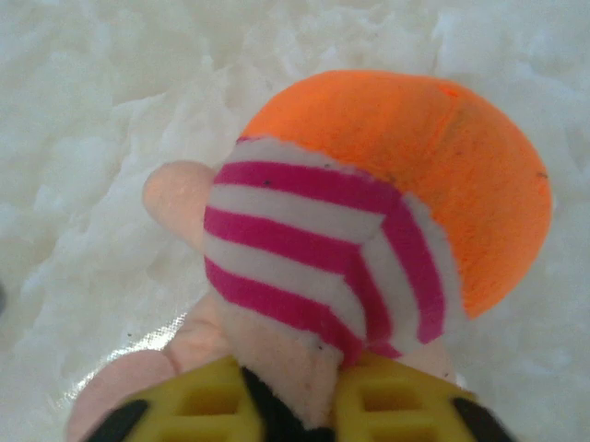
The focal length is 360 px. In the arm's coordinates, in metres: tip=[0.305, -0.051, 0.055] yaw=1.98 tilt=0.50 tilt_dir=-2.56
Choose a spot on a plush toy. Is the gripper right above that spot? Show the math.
Plush toy: pixel (369, 203)
Where the gripper would land: (297, 361)
Gap right in the image ~ 0.015 m
Gap up in the image ~ 0.038 m
Image right, in the arm's axes = (cos(yaw), sin(yaw)) = (cos(1.98), sin(1.98)) = (-0.398, 0.917)
Image up, in the arm's axes = (-sin(yaw), cos(yaw)) = (-0.917, -0.398)
Move = gap right * image right + gap up * image up = 0.015 * (-0.398, 0.917) + 0.038 * (-0.917, -0.398) = (-0.041, -0.001) m
Target = tip + move = (0.305, -0.051) + (-0.041, -0.001) = (0.264, -0.052) m
Distance to move = sqrt((-0.041)**2 + (-0.001)**2) = 0.041 m
Lined up (within 0.02 m)? 0.041 >= 0.02, so no
